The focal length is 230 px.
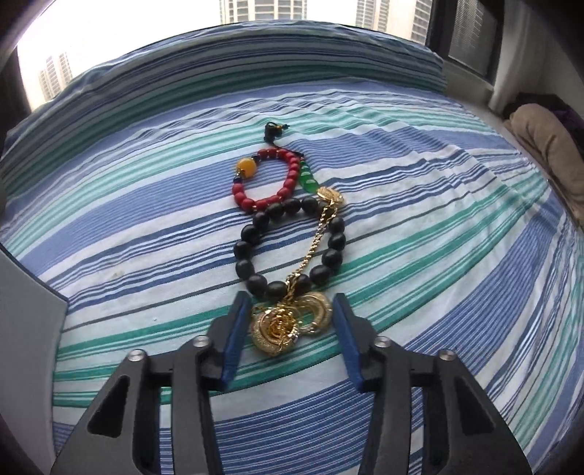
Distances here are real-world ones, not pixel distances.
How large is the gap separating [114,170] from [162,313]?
0.20 metres

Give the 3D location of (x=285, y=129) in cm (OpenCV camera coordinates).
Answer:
(-0.5, -11.9, 21.7)

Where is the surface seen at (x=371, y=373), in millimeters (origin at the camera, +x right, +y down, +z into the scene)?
(28, 46, 66)

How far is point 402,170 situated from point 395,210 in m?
0.06

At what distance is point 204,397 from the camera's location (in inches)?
2.08

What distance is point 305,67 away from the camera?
335mm

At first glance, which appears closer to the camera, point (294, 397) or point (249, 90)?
point (294, 397)

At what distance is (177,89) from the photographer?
0.926 feet

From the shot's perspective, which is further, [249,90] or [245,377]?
[249,90]

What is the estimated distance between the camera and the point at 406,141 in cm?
23.0

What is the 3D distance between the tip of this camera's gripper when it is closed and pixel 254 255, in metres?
0.04

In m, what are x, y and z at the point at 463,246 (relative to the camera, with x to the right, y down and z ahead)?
(0.144, 0.004, 0.147)

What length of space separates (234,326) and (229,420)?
57mm

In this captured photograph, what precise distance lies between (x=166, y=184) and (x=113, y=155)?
5.99 inches

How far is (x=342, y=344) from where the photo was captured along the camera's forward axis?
0.09m

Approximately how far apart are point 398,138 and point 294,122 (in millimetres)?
130

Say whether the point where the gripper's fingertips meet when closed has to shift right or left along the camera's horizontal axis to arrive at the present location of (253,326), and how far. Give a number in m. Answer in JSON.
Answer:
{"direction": "left", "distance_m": 0.019}

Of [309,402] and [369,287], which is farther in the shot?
[369,287]

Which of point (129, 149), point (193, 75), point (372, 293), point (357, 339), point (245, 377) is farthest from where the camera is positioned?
point (193, 75)

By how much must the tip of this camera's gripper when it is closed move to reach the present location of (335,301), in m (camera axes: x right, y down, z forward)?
(0.024, -0.004, -0.017)

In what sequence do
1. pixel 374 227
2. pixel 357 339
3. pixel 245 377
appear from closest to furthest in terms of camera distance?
pixel 357 339 → pixel 245 377 → pixel 374 227

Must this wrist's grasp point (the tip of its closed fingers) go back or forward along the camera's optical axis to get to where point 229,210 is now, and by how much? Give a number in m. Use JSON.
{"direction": "forward", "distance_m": 0.032}

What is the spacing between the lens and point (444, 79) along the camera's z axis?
0.42m

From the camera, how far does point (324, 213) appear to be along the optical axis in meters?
0.15

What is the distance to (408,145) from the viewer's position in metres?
0.22

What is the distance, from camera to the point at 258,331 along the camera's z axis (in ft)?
0.35

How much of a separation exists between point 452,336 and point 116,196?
0.31 meters
